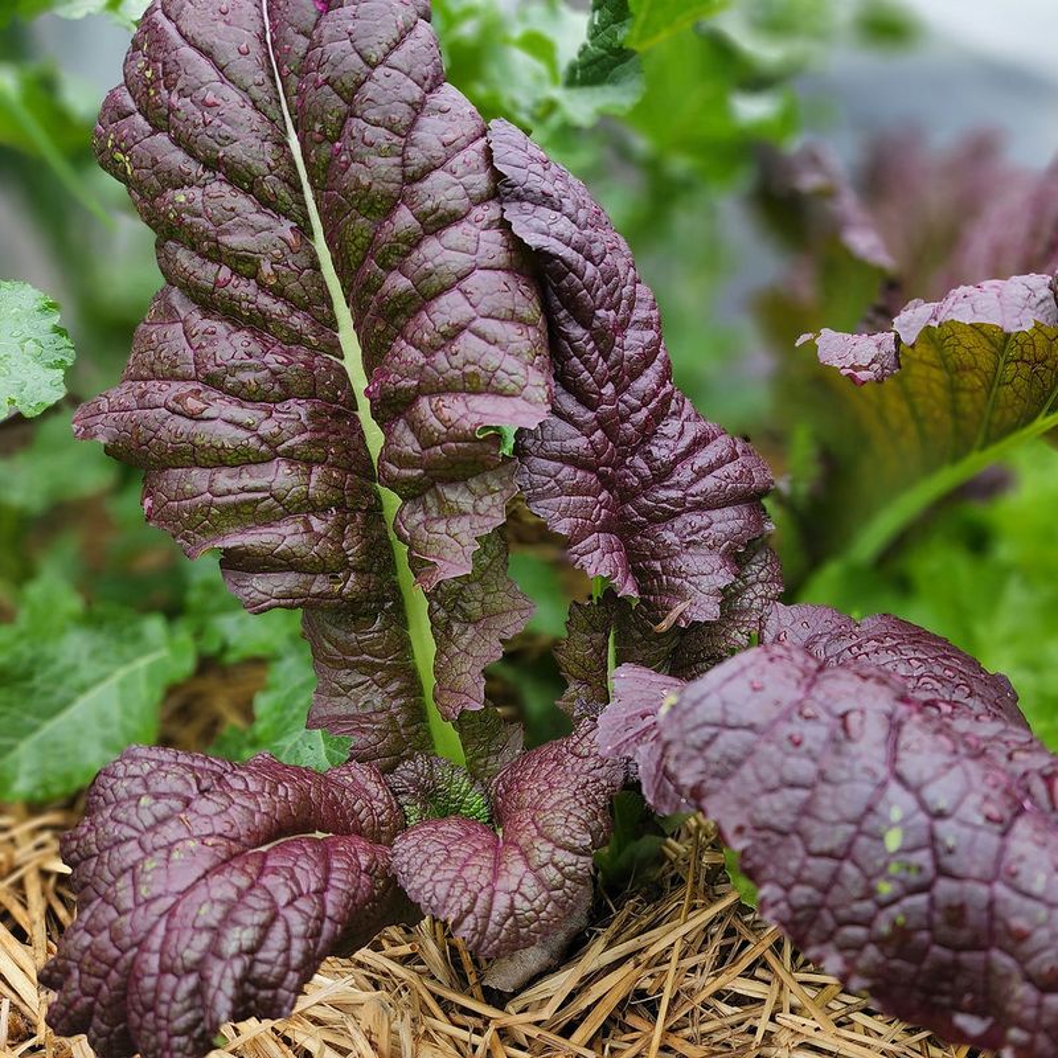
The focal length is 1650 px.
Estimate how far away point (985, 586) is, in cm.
70.9
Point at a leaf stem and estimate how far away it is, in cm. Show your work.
Location: (372, 439)
Endpoints: (261, 0), (456, 762)
Apparent size = √((456 - 261)² + (762 - 0)²) = 787 px
Actual size ≈ 25.4 cm
Distance from the camera = focal length × actual size / apparent size = 1650 × 25.4 / 787 = 53.3 cm
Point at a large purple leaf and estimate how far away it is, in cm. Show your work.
Location: (620, 411)
Endpoints: (501, 122), (696, 618)
Apparent size = √((696 - 501)² + (618 - 122)²) = 533 px
Actual size ≈ 16.1 cm
Distance from the camera = focal length × actual size / apparent size = 1650 × 16.1 / 533 = 49.8 cm
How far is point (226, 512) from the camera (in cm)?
49.8
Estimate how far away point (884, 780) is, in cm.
41.9
